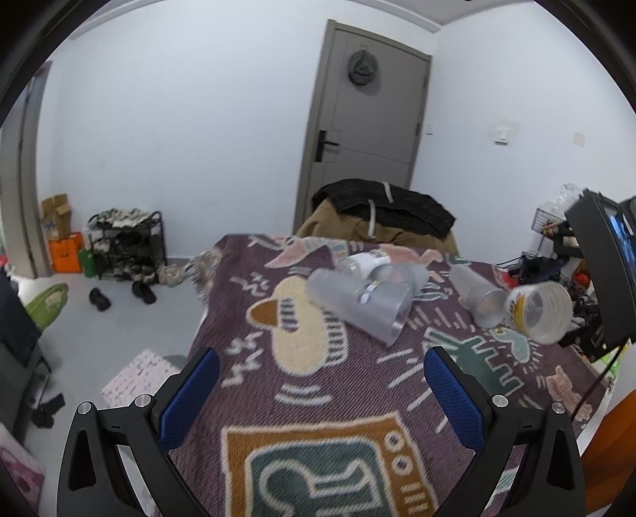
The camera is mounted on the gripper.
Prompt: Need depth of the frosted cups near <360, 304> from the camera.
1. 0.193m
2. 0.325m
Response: 2

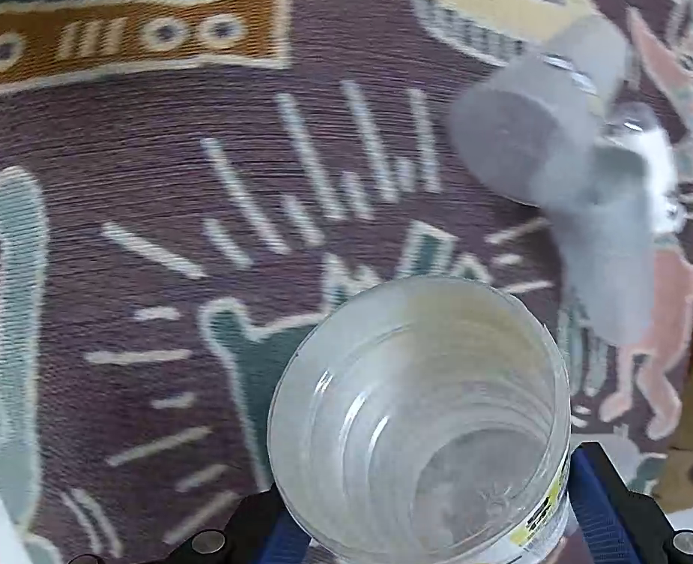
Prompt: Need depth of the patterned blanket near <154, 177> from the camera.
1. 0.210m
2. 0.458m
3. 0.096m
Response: 1

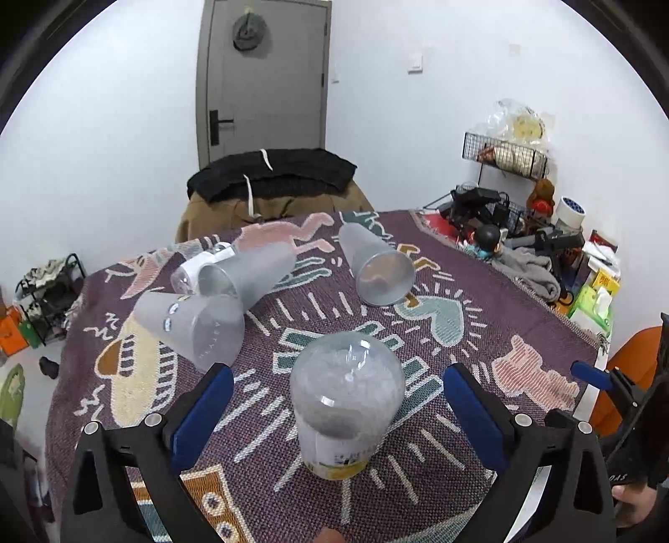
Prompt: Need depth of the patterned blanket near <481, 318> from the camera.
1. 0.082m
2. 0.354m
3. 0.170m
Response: 2

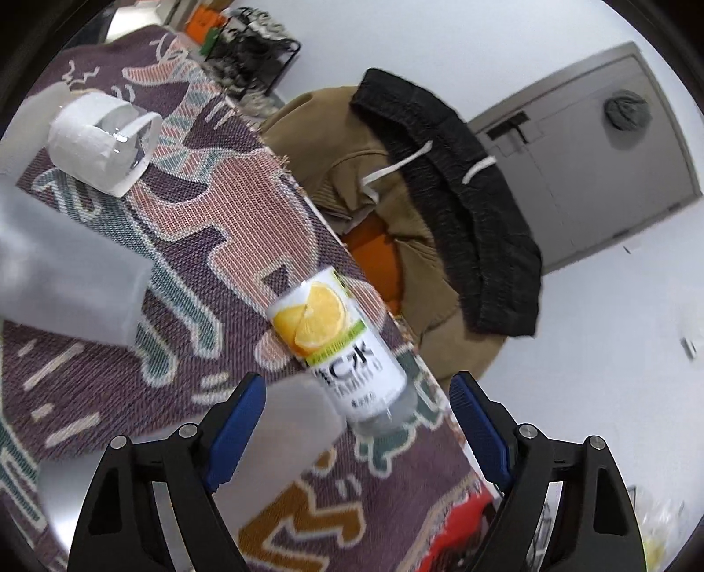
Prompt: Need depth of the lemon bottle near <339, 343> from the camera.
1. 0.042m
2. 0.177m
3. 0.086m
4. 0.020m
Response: 2

